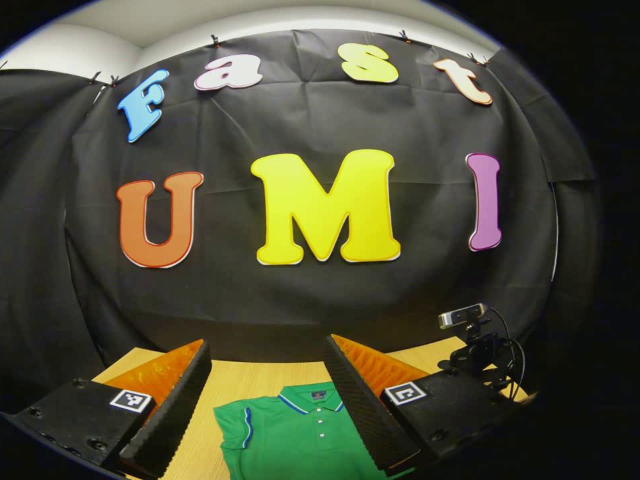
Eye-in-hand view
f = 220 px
[INFO] which farther the spot at column 402, row 321 vs the pale wooden worktop seen at column 253, row 377: The spot at column 402, row 321.
[INFO] lens-to-spot at column 112, row 231 distance: 37.7 cm.
[INFO] depth of the spot at column 412, row 242: 45.7 cm.
[INFO] measured depth of the spot at column 215, row 107: 41.2 cm.
